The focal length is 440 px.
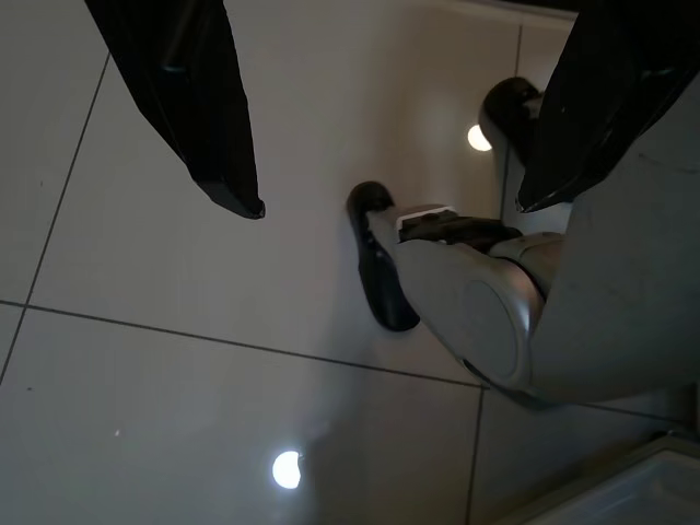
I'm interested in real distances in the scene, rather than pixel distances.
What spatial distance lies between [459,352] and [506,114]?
0.448 m

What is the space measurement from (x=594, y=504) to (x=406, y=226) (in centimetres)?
37.2

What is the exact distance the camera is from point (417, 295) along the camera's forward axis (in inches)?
14.00

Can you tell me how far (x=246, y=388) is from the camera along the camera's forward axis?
1.855 feet

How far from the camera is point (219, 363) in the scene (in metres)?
0.568

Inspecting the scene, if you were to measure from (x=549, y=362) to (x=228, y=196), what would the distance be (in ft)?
0.604

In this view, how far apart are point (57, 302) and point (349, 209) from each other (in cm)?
40.6

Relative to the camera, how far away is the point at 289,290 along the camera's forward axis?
593 mm

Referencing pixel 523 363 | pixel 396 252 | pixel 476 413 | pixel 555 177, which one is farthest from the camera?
pixel 476 413

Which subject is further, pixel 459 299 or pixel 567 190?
pixel 459 299

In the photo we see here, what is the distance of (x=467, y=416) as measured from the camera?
22.87 inches

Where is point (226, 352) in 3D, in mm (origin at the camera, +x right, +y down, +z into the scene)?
(-163, 111, 571)

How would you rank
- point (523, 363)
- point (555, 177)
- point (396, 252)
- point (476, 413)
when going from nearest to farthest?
1. point (555, 177)
2. point (523, 363)
3. point (396, 252)
4. point (476, 413)

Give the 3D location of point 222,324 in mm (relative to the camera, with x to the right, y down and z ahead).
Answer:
(-171, 74, 578)

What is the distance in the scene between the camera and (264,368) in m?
0.572

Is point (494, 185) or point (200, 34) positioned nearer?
point (200, 34)

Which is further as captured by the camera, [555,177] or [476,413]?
[476,413]

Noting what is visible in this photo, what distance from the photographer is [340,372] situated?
57.8cm

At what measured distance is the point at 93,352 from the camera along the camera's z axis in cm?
55.7

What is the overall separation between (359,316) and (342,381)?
8.9cm

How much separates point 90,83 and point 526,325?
0.677 m

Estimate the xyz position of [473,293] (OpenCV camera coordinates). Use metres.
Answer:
(0.073, 0.015, 0.258)

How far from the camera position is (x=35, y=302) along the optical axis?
1.847 feet
